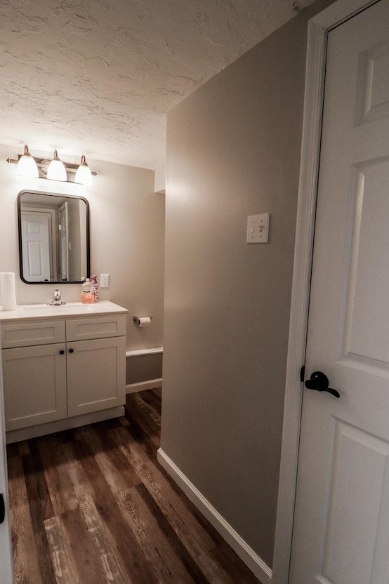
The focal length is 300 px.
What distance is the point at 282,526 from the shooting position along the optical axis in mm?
1194

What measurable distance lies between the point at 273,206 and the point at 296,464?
0.98 metres

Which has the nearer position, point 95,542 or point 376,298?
point 376,298

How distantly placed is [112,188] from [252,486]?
8.36 ft

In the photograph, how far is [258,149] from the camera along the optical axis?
122cm

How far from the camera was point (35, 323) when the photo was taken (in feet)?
7.04

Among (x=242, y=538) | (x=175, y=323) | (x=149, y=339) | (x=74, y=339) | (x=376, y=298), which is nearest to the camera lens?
(x=376, y=298)

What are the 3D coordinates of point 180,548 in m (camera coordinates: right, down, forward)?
(-0.07, 1.21, 1.44)

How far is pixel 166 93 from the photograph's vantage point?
5.15 ft

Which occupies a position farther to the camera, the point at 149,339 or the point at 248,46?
the point at 149,339

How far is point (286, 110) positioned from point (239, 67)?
0.38 metres

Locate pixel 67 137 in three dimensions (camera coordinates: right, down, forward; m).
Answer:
(-0.94, -1.15, 2.22)

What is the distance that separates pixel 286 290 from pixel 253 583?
1252 mm

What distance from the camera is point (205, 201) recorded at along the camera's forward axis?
154cm

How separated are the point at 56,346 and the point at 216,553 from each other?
1.61 m

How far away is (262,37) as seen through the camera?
1160 mm

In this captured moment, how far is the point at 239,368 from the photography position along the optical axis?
1.38 metres

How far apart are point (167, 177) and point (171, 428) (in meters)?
1.58

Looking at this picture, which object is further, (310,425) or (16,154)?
(16,154)

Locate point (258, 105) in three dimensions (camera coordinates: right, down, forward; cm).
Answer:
(25, -74, 121)

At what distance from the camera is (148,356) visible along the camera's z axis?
314 centimetres

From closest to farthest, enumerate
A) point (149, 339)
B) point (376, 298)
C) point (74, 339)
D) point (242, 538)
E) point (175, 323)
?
point (376, 298)
point (242, 538)
point (175, 323)
point (74, 339)
point (149, 339)

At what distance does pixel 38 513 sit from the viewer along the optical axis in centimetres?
161
